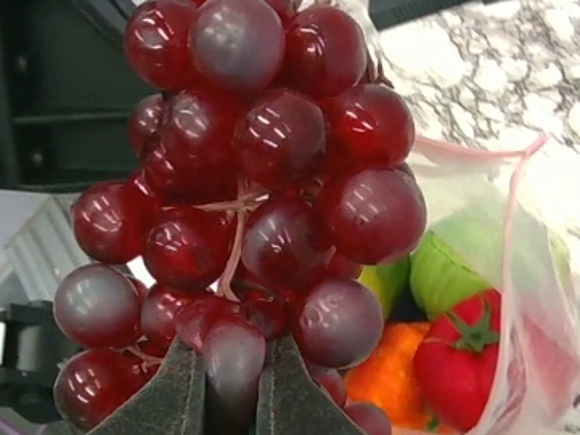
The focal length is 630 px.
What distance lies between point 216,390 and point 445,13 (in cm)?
54.9

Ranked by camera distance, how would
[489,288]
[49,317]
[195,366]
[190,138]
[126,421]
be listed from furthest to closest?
[49,317], [489,288], [190,138], [195,366], [126,421]

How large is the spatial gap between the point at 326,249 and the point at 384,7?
0.513 m

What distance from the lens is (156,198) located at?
0.492 ft

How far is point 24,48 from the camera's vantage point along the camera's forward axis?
0.192m

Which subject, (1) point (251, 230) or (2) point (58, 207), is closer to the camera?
(1) point (251, 230)

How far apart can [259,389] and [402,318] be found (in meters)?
0.299

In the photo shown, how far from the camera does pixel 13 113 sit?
0.190 metres

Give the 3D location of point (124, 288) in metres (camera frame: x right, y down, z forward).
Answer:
(-0.039, 0.017, 0.146)

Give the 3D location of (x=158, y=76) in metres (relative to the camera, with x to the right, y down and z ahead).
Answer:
(-0.029, -0.031, 0.141)

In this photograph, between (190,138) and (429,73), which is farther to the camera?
(429,73)

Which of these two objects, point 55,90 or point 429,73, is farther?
point 429,73

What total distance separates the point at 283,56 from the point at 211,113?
0.019 meters

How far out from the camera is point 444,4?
0.584 meters

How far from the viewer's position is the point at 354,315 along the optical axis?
0.127 m

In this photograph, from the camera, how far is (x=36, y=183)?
0.199 meters

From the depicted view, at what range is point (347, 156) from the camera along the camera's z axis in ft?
0.427

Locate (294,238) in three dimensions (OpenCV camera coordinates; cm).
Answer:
(0.1, 0.4, 12.8)

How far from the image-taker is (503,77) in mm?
531

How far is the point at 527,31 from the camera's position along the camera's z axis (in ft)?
1.765

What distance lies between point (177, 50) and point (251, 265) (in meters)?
0.049

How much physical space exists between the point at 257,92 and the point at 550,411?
0.973 ft

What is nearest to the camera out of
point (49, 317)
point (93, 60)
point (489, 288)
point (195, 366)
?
point (195, 366)
